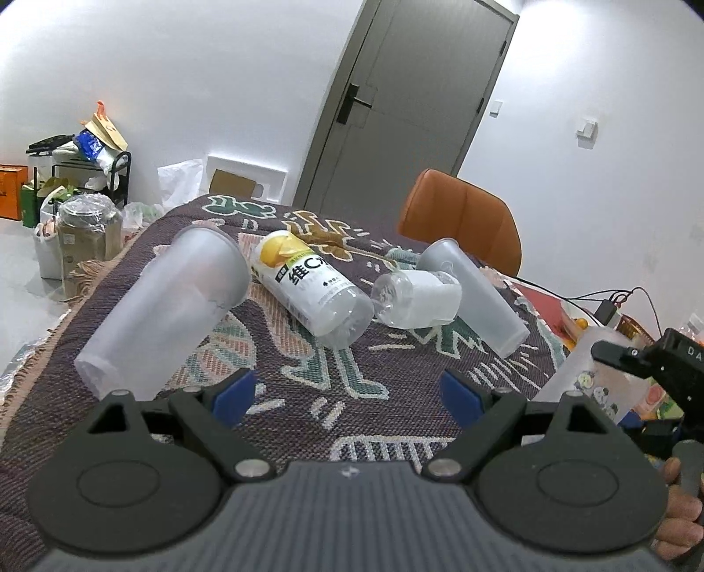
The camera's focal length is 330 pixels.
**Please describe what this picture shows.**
Several translucent cups and bottles lie on their sides in an indoor room, with a black gripper in the foreground and a closed door in the background.

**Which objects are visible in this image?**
Frosted cups, plastic bottles, a chair, a door and gripper parts

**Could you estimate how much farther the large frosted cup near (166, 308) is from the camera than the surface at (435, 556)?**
The gap is 0.159 m.

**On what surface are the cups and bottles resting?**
A table covered with a dark patterned cloth

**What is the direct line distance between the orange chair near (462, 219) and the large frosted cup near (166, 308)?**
Looks like 0.922 m.

